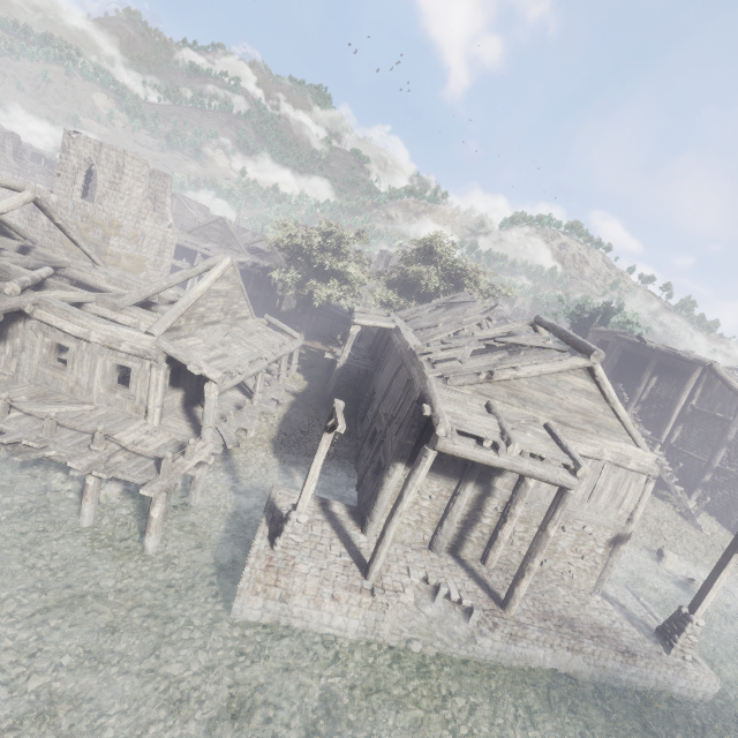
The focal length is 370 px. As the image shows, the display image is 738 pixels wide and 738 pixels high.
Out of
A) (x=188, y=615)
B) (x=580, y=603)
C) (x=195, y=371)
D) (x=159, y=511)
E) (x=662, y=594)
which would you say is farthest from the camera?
(x=662, y=594)

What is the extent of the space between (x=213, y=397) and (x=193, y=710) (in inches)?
325

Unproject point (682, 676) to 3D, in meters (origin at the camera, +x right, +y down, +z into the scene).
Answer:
(10.23, 10.04, 12.05)

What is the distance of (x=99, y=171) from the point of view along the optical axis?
1023 inches

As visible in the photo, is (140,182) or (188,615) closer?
(188,615)

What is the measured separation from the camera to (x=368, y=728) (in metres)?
8.62

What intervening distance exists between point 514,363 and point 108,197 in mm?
29560

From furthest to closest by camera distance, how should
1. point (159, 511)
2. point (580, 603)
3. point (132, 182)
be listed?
point (132, 182) → point (580, 603) → point (159, 511)

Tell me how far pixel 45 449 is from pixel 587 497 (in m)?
17.9

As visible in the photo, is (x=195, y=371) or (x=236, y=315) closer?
(x=195, y=371)

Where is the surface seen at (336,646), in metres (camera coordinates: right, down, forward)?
(-0.91, 7.67, 10.21)

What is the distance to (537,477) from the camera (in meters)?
10.7

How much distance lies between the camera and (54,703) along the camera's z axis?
7.37 metres

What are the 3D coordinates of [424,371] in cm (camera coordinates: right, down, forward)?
(193, 10, 1277)

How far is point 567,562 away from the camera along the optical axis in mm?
14266

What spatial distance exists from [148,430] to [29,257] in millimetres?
12033

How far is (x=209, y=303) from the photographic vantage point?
50.9 ft

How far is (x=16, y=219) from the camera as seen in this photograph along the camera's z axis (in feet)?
128

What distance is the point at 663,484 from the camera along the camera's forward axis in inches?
987

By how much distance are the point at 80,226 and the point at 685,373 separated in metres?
44.0

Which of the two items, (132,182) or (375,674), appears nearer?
(375,674)

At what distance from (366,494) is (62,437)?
9.99 metres

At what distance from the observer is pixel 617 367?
1089 inches
